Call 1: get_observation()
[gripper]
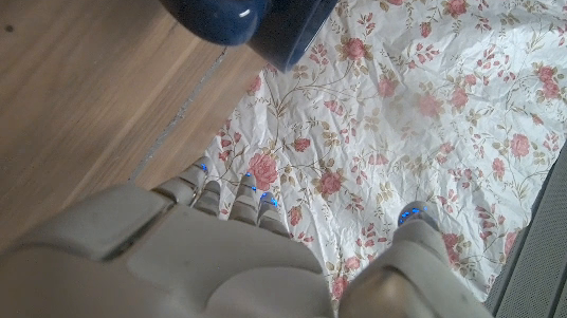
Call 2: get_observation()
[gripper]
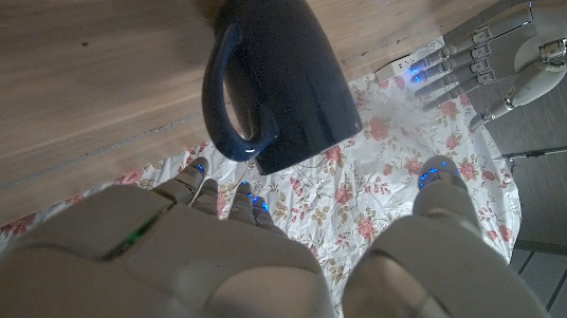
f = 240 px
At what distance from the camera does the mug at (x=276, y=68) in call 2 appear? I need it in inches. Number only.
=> 5.3
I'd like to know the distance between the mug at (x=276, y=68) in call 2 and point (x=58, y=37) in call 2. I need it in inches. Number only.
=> 4.3
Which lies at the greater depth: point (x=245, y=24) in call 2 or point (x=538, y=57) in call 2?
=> point (x=538, y=57) in call 2
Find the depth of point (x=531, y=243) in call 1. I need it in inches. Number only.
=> 44.0
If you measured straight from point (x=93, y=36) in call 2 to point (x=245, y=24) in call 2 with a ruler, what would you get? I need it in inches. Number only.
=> 3.2
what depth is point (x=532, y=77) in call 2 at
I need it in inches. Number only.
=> 13.7
